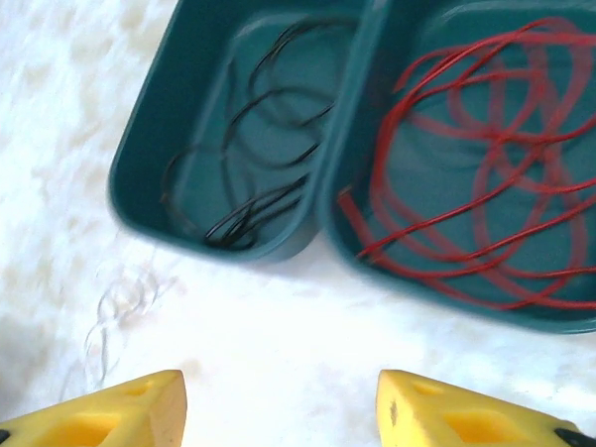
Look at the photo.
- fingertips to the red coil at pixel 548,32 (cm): 30.4
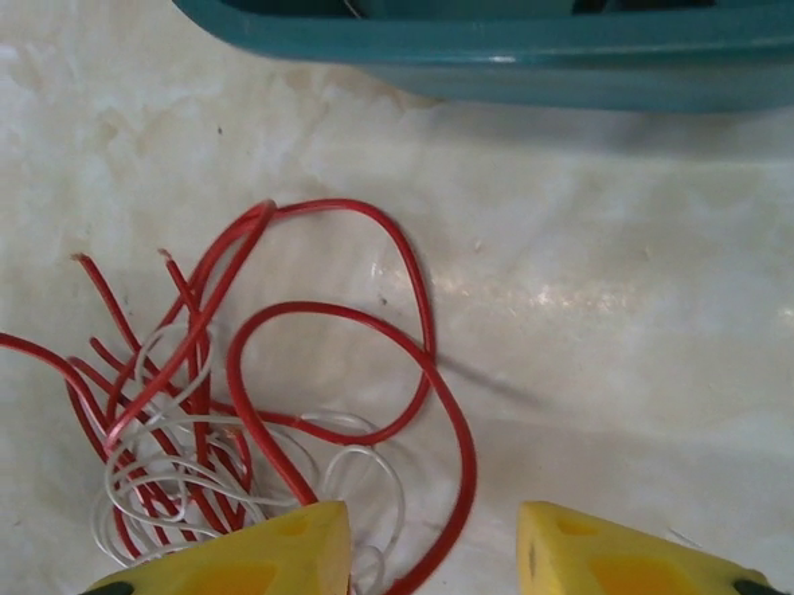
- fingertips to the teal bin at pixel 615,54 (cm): 7.8
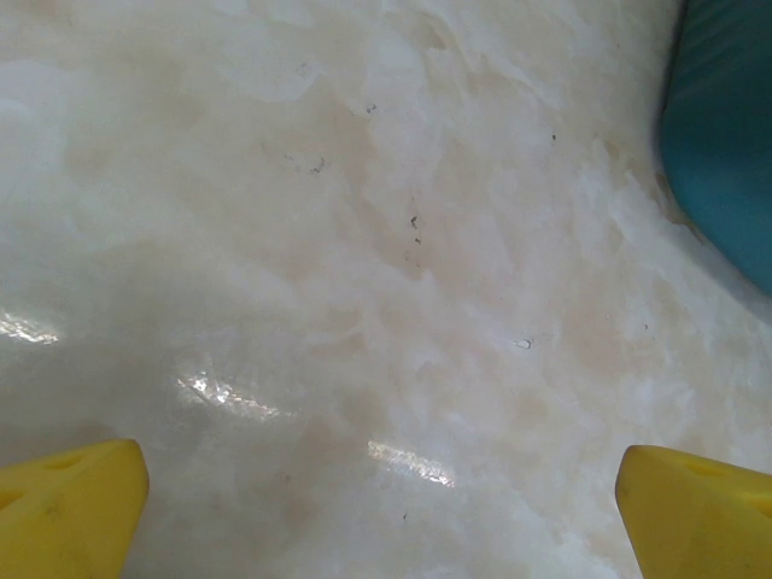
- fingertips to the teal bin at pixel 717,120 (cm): 19.5
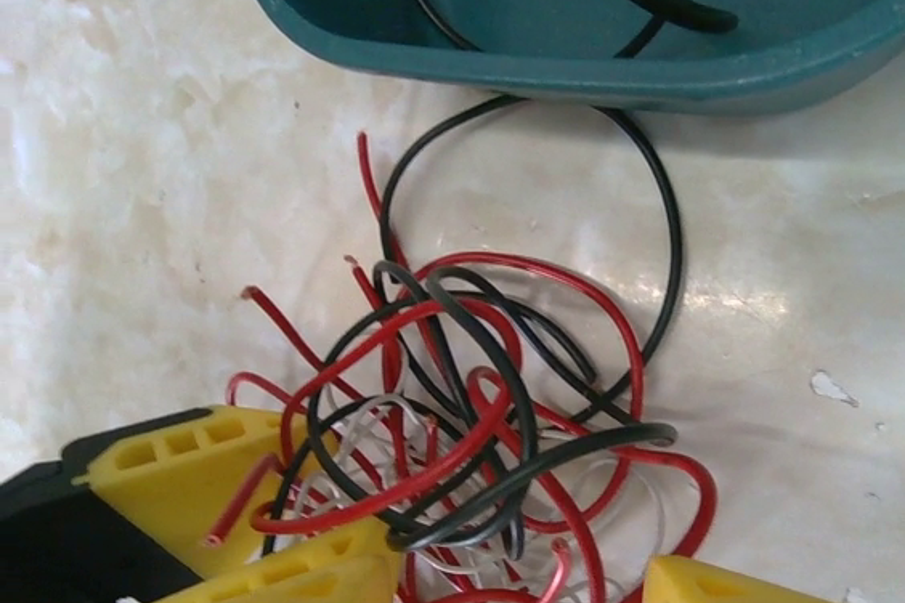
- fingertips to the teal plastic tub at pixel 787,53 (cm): 8.9
